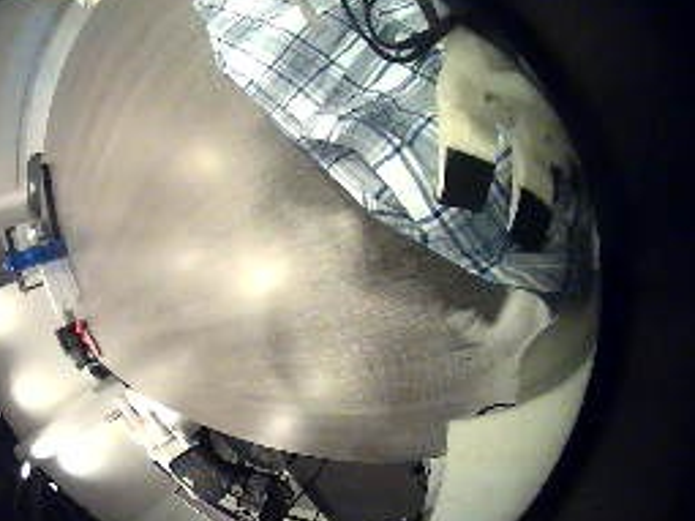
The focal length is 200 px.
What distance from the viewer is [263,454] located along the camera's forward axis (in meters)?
0.812

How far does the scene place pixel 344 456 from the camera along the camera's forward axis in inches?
8.03

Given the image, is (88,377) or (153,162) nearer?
(153,162)

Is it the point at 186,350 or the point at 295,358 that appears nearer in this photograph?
the point at 295,358

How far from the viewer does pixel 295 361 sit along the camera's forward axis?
176 millimetres

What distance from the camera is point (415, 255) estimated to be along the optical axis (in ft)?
0.468

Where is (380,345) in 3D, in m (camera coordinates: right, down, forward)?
(0.029, 0.063, 0.161)

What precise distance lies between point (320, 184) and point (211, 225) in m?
0.102

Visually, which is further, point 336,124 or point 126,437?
point 126,437

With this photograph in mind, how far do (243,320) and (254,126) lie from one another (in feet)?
0.559

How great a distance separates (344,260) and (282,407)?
187mm

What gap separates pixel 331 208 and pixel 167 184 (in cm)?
16.6

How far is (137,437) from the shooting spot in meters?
0.909

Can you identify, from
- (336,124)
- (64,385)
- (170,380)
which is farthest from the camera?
(64,385)

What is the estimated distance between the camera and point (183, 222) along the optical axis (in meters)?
0.153

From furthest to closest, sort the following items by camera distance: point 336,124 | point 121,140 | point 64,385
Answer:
1. point 64,385
2. point 121,140
3. point 336,124

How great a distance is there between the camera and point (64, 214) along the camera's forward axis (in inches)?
7.20

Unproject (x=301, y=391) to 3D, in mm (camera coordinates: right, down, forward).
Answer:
(-35, 133, 185)

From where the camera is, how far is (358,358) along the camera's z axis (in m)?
0.166

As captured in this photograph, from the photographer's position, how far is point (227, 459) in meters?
0.792

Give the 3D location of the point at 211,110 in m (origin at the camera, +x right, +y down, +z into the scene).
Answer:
(-0.094, -0.134, 0.125)

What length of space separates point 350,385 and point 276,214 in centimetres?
16.0

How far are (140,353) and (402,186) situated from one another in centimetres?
50.5
